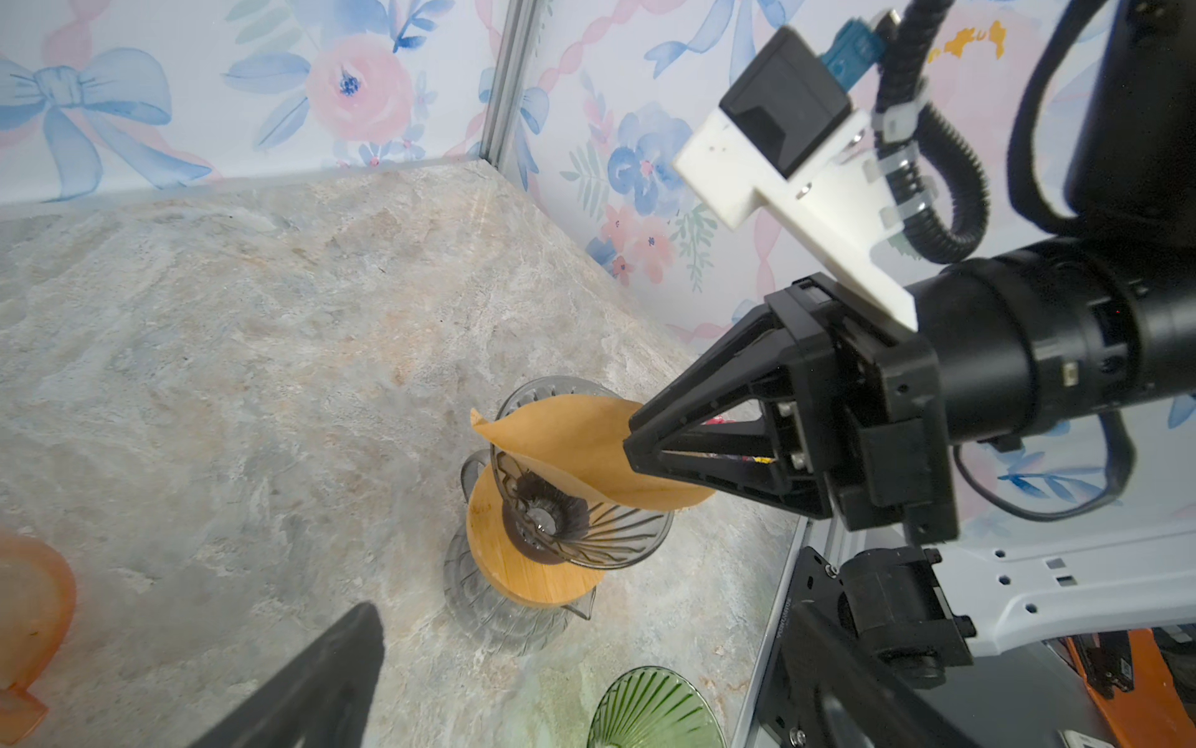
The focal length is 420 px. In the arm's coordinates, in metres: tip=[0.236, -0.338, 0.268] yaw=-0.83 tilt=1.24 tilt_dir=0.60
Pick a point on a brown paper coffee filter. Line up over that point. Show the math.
Brown paper coffee filter: pixel (562, 434)
Going straight down, the gripper lands at: (433, 738)
Error right in the image ≈ 0.015 m
Error up in the image ≈ 0.097 m
Image right, in the arm's axes = (cos(yaw), sin(yaw)) = (cos(-0.83), sin(-0.83)) = (0.675, -0.738)
Image up, in the arm's axes = (-sin(yaw), cos(yaw)) = (0.738, 0.675)
Move = error right × image right + error up × image up = 0.015 × (0.675, -0.738) + 0.097 × (0.738, 0.675) = (0.082, 0.054) m
Goal = tip + move = (0.236, -0.338) + (0.082, 0.054) = (0.318, -0.284) m
Length of the move = √(0.082² + 0.054²) = 0.098 m
Lined up to begin with (within 0.02 m)? 0.098 ≥ 0.02, so no
